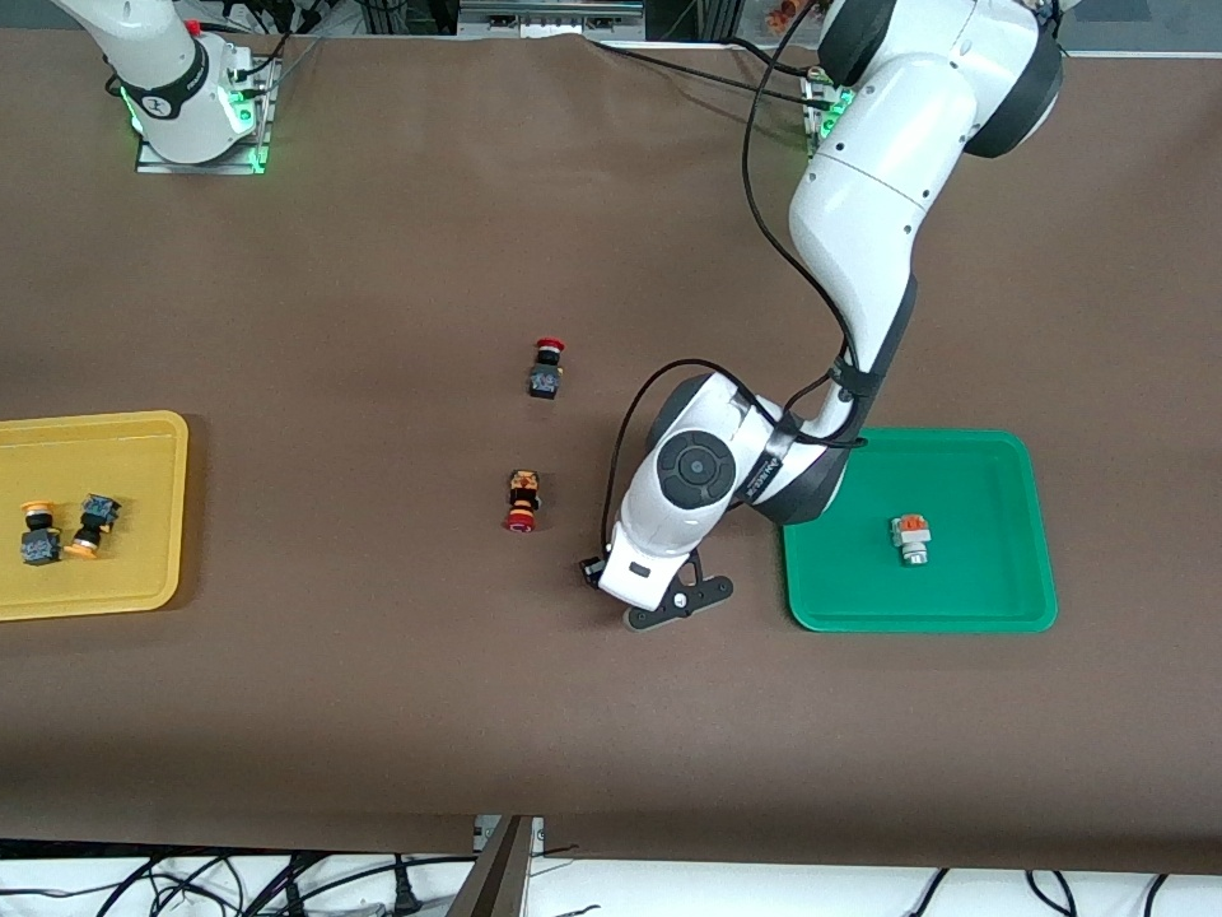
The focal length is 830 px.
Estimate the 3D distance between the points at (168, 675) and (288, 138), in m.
0.802
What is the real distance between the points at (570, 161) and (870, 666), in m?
0.822
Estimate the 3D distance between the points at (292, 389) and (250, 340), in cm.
9.8
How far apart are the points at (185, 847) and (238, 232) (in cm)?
82.4
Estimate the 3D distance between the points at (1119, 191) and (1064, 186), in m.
0.083
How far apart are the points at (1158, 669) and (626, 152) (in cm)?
98.5
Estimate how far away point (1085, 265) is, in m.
1.204
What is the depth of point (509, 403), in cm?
113.4
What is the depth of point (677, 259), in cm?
120.3
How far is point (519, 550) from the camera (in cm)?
106.7
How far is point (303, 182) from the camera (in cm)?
125.0
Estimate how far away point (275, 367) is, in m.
1.150
